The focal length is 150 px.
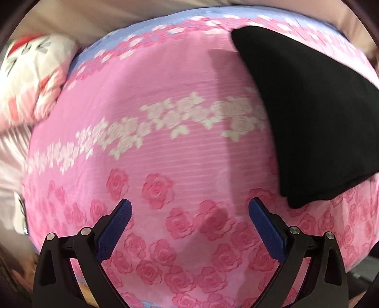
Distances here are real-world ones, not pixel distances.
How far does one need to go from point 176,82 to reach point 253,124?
0.124 meters

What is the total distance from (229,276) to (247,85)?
0.233 metres

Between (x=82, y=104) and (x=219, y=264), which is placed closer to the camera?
(x=219, y=264)

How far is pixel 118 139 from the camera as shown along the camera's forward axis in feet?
0.621

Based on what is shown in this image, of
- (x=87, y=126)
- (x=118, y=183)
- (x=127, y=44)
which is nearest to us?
(x=118, y=183)

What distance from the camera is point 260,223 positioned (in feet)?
0.282

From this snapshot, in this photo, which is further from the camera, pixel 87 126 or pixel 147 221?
pixel 87 126

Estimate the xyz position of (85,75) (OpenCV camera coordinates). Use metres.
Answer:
(-0.285, -0.225, 0.280)

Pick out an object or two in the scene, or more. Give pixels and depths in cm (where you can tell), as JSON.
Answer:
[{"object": "white cat-print pillow", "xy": [30, 78]}, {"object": "pink rose-print bedspread", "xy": [165, 146], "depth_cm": 17.1}]

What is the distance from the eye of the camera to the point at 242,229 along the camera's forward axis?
0.131 meters

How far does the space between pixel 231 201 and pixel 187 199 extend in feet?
0.148

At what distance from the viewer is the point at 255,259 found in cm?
11.9

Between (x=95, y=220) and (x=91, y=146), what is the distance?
0.114 meters

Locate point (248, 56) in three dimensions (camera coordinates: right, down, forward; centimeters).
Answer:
(8.0, -14.0, 15.7)

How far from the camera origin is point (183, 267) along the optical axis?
129 millimetres

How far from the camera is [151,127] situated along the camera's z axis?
18.2 centimetres

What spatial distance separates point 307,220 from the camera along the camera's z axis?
117 mm

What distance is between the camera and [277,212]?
12.8 centimetres
